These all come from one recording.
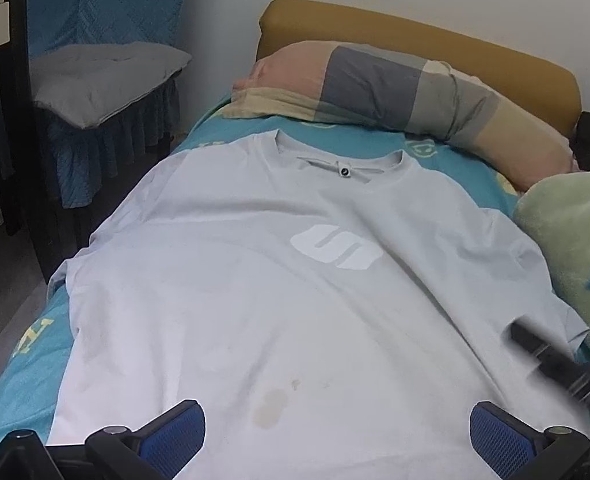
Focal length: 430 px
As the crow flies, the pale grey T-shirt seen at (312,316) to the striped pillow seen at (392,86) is 51.4 cm.
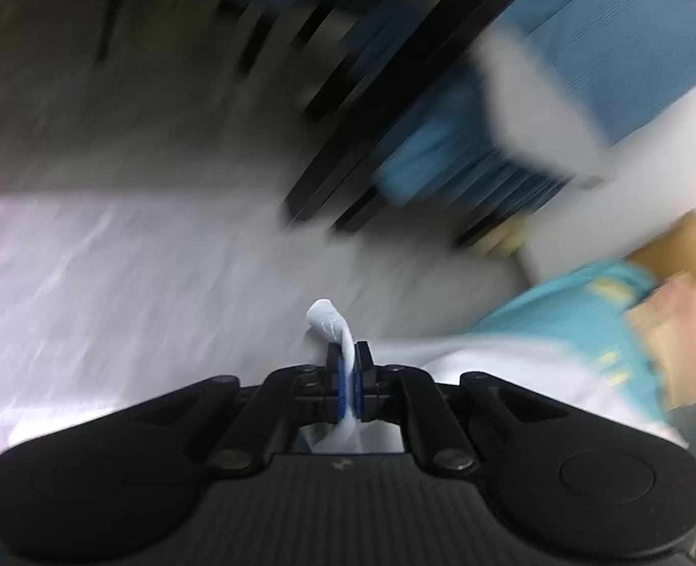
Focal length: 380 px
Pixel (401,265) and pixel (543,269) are 38.2 cm apart.
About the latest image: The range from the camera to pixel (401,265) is 81.5 cm.
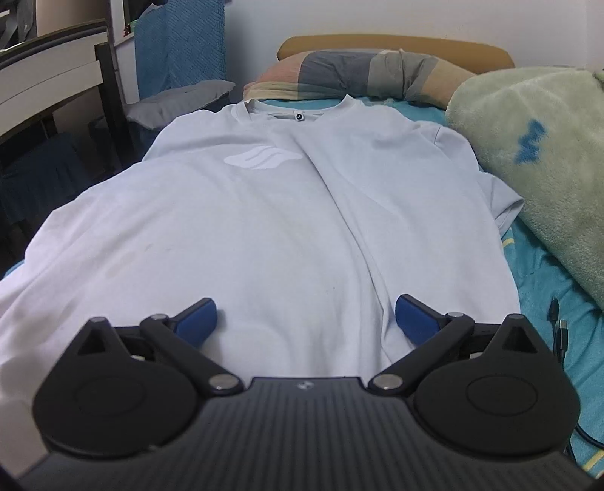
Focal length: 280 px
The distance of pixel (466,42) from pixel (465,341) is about 96.6 cm.
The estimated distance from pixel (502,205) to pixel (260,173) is 21.6 cm.
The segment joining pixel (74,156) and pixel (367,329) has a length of 119.9 cm.
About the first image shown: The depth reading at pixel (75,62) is 81.3 cm.
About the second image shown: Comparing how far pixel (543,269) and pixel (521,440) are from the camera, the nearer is pixel (521,440).
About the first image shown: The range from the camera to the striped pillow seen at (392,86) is 71.0 cm.
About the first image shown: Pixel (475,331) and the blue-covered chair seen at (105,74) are 81.1 cm apart.
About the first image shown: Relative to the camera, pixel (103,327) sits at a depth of 31.6 cm.
